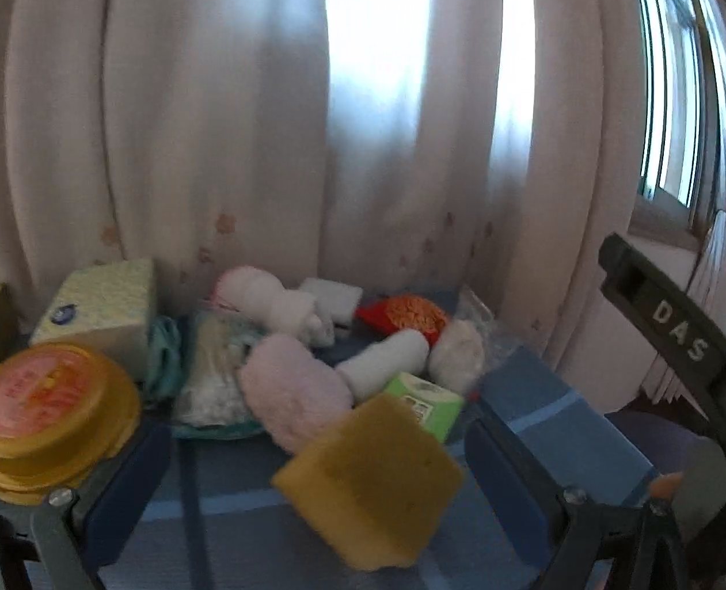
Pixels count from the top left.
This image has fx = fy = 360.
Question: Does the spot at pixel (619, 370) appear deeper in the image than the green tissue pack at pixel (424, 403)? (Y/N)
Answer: Y

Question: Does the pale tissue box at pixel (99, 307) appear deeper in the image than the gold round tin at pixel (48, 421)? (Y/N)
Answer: Y

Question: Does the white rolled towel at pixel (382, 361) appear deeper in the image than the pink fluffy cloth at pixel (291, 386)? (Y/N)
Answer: Y

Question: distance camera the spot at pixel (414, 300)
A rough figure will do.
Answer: 30 centimeters

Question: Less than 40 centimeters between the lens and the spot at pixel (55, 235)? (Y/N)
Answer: Y

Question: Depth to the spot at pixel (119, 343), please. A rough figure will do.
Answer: 19 centimeters

